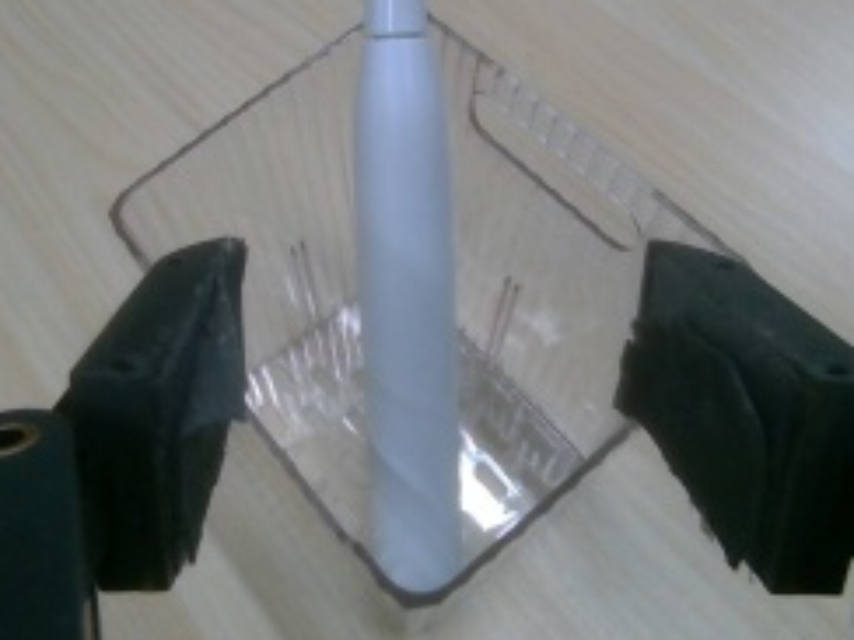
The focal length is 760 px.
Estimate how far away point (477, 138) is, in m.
0.194
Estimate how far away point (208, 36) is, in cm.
35.5
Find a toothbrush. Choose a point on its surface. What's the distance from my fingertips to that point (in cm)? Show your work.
Where the fingertips would meet: pixel (429, 285), depth ≈ 11.2 cm
Toothbrush: pixel (404, 180), depth ≈ 17.3 cm
Forward = object depth - fingertip depth = 17.3 - 11.2 = 6.1 cm
Right of the fingertips ≈ -0.1 cm
Down from the fingertips ≈ -2.0 cm
Total distance = sqrt(forward^2 + right^2 + down^2) = sqrt(6.1^2 + (-0.1)^2 + (-2.0)^2) = 6.4 cm
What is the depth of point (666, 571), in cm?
22.4
